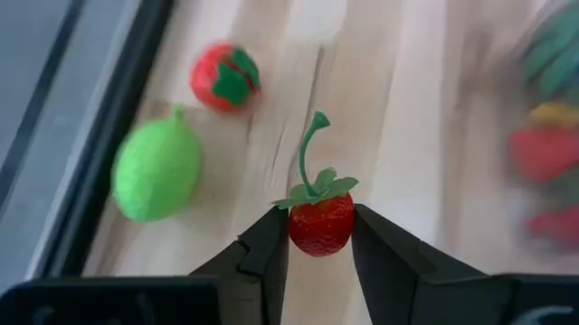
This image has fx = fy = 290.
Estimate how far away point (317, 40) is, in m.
0.224
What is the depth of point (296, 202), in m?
0.097
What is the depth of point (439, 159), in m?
0.196
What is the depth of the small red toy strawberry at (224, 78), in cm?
19.3
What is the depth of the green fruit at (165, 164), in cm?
17.4
